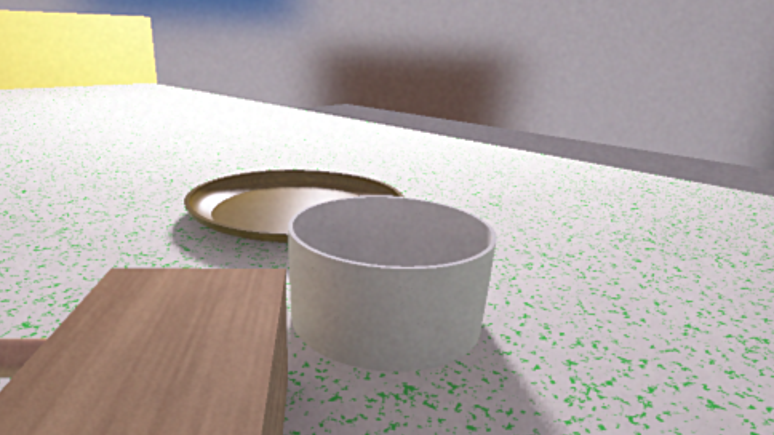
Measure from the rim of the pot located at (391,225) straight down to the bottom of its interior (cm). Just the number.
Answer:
5.0
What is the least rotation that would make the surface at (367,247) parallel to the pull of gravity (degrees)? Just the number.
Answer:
1
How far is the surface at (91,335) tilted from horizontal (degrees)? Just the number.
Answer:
0
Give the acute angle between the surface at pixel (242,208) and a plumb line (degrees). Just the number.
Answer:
90
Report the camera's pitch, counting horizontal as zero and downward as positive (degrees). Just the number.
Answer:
19
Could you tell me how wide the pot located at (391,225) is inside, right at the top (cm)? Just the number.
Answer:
9.9
